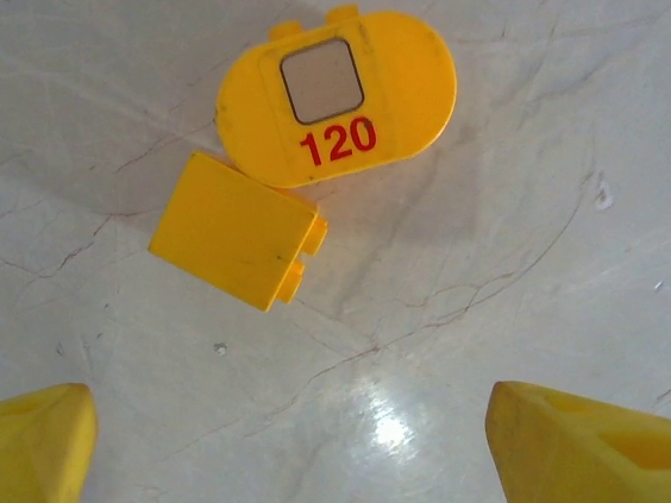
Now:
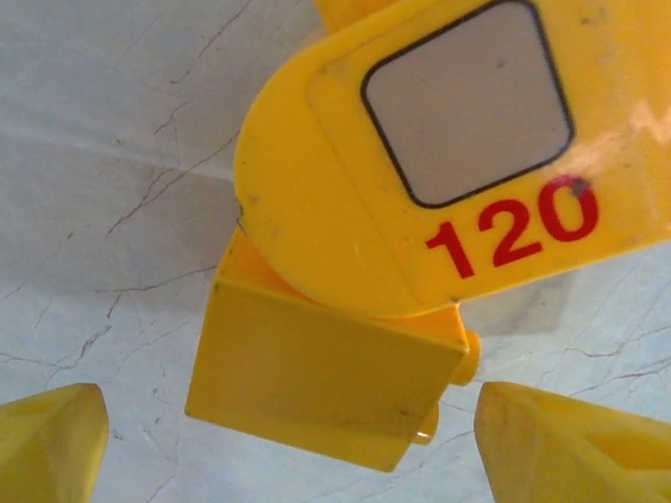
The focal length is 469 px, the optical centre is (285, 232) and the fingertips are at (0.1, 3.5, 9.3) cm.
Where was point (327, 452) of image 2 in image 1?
[228, 289]
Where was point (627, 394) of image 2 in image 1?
[433, 341]
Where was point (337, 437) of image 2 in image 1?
[236, 275]
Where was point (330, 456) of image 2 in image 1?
[228, 293]
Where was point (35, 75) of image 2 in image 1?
[111, 66]
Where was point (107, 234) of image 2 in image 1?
[117, 171]
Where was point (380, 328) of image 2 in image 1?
[272, 192]
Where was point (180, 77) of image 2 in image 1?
[193, 83]
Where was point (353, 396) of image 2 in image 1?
[251, 241]
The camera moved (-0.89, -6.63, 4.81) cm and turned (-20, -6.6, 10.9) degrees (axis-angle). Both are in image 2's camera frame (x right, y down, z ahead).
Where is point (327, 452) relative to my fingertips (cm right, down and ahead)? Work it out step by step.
In image 1: (228, 289)
Lens distortion: small
Without the rotation = (228, 289) rotated by (20, 6.6, -10.9) degrees = (278, 129)
Parallax in y = 129 - 452 = -323 px
Pixels from centre = 129 - 232 = -103 px
Depth = (focal length × move down - pixels from centre × move ahead) / parallax = (469 × (-6.63) - (-103) × 4.81) / (-323) = (-3109.47 - (-495.43)) / (-323) = -2614.04 / (-323) = 8.1 cm
Right of the camera = (x - centre x) × depth / focal length = (327 - 285) × 8.1 / 469 = 0.7 cm
Down from the camera = (y - centre y) × depth / focal length = (452 - 232) × 8.1 / 469 = 3.8 cm
Offset = (right, down, depth) - fingertips = (0.7, 3.8, 8.1) - (0.1, 3.5, 9.3) = (0.6, 0.3, -1.2) cm
Between the fingers? yes
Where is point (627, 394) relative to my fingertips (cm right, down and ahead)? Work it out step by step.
In image 1: (433, 341)
Lens distortion: small
Without the rotation = (433, 341) rotated by (20, 6.6, -10.9) degrees = (496, 141)
Parallax in y = 141 - 394 = -253 px
Pixels from centre = 141 - 232 = -91 px
Depth = (focal length × move down - pixels from centre × move ahead) / parallax = (469 × (-6.63) - (-91) × 4.81) / (-253) = (-3109.47 - (-437.71)) / (-253) = -2671.76 / (-253) = 10.6 cm
Right of the camera = (x - centre x) × depth / focal length = (627 - 285) × 10.6 / 469 = 7.7 cm
Down from the camera = (y - centre y) × depth / focal length = (394 - 232) × 10.6 / 469 = 3.7 cm
Offset = (right, down, depth) - fingertips = (7.7, 3.7, 10.6) - (0.1, 3.5, 9.3) = (7.6, 0.2, 1.3) cm
Between the fingers? no
